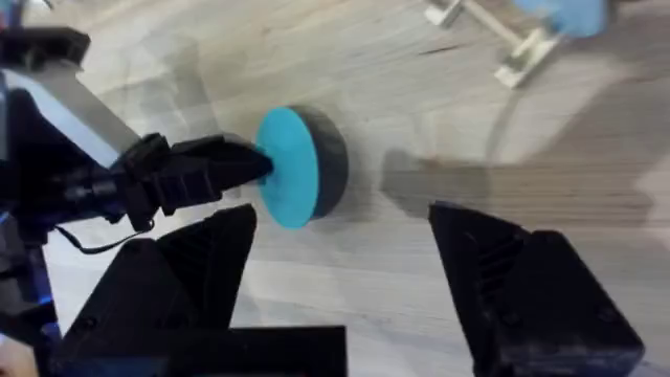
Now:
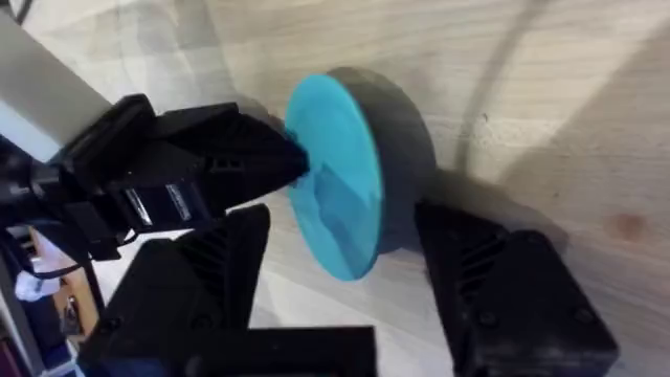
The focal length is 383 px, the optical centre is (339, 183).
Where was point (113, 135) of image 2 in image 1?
[151, 150]
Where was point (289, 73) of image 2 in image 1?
[259, 113]
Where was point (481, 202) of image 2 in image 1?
[374, 166]
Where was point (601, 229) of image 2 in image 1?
[428, 165]
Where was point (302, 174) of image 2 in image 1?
[269, 172]
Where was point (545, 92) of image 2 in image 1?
[392, 102]
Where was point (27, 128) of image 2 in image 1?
[102, 144]
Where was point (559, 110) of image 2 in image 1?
[400, 110]
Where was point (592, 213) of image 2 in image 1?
[422, 158]
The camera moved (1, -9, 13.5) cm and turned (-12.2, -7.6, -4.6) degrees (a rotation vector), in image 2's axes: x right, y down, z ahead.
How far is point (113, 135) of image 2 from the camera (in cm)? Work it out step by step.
In image 1: (151, 150)
Lens distortion: small
Without the rotation = (151, 150) rotated by (12.2, 7.6, 4.6) degrees = (210, 56)
Shift in x = 210 - 113 = 97 px
Pixels from centre = 210 - 339 = -129 px
Depth = (focal length * move right - pixels from centre * move ahead) / shift = (383 * 1 - (-129) * 13.5) / 97 = (383 - (-1741.5)) / 97 = 2124.5 / 97 = 21.9 cm
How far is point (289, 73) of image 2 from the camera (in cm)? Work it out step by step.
In image 1: (259, 113)
Lens distortion: small
Without the rotation = (259, 113) rotated by (12.2, 7.6, 4.6) degrees = (317, 21)
Shift in y = 21 - 73 = -52 px
Pixels from centre = 21 - 183 = -162 px
Depth = (focal length * move down - pixels from centre * move ahead) / shift = (383 * (-9) - (-162) * 13.5) / (-52) = (-3447 - (-2187)) / (-52) = -1260 / (-52) = 24.2 cm
